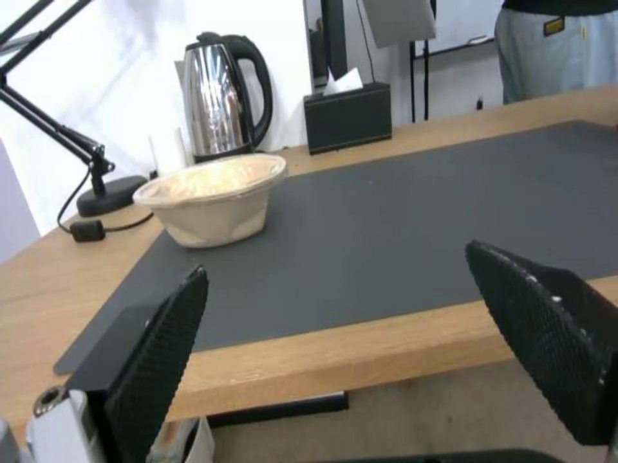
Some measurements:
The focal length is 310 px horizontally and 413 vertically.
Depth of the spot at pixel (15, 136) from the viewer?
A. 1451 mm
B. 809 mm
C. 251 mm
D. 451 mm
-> B
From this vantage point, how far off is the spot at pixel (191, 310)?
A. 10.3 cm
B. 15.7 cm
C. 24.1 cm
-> A
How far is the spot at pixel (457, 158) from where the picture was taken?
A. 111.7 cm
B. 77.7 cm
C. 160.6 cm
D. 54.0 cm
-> D
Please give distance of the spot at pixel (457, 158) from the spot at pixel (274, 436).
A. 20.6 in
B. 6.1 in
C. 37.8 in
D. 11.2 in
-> C
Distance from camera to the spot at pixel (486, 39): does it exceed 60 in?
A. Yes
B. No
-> A
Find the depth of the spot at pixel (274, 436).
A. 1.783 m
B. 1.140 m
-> B
